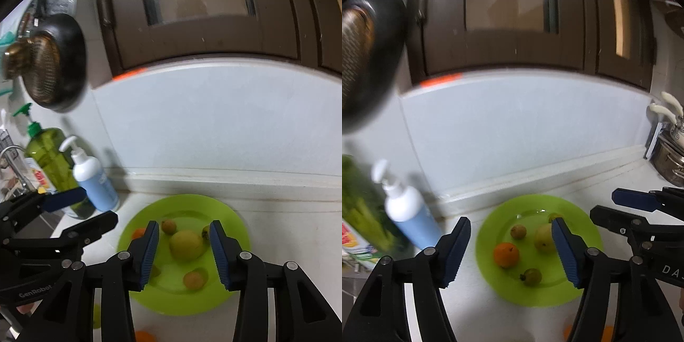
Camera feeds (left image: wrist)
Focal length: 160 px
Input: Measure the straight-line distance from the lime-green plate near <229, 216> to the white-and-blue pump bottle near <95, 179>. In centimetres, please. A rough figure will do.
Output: 25 cm.
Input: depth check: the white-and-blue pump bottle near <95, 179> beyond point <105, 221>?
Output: Yes.
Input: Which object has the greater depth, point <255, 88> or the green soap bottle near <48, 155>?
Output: The green soap bottle near <48, 155>.
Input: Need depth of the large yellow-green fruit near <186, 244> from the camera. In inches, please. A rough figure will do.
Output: 8 in.
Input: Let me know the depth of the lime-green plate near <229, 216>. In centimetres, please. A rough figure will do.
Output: 26 cm.
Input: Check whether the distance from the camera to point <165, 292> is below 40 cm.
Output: Yes.
